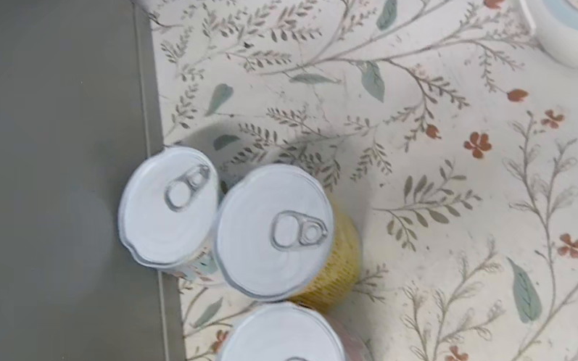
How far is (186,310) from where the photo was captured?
35.3cm

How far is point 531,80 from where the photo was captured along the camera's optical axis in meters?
0.310

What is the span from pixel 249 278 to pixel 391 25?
21.2cm

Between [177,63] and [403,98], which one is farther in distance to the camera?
[177,63]

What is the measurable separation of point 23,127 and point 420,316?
0.816 feet

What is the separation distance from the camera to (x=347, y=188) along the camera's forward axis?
1.102 feet

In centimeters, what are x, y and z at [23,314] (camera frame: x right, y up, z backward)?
(-12.5, -6.0, -23.7)

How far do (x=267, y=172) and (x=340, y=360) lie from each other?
0.109 m

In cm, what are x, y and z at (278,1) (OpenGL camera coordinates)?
(-0.9, 14.3, -42.3)

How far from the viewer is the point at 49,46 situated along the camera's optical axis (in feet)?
1.077

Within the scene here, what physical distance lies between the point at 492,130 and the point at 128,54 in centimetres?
29.3

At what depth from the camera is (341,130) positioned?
0.354 metres

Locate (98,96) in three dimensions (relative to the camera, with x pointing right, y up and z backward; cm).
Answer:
(-13.5, 5.5, -35.8)

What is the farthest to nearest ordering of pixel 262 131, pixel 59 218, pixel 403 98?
pixel 262 131
pixel 403 98
pixel 59 218

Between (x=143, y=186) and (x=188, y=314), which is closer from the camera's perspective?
(x=143, y=186)

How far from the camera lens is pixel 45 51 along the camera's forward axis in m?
0.323

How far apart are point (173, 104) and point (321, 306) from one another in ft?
0.734

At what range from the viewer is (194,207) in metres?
0.306

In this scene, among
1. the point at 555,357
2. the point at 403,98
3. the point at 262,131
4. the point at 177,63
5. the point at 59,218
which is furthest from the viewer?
the point at 177,63

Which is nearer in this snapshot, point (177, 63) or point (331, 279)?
point (331, 279)

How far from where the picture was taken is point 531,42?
0.319 metres

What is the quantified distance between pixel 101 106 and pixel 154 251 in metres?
0.116

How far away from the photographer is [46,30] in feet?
1.083
